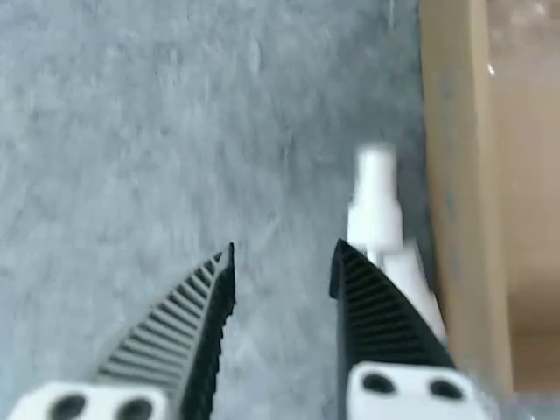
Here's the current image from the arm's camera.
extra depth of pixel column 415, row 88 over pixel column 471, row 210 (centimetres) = 5.8
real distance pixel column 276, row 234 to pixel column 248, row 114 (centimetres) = 6.0
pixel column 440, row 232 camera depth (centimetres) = 17.1
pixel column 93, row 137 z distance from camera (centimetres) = 19.6
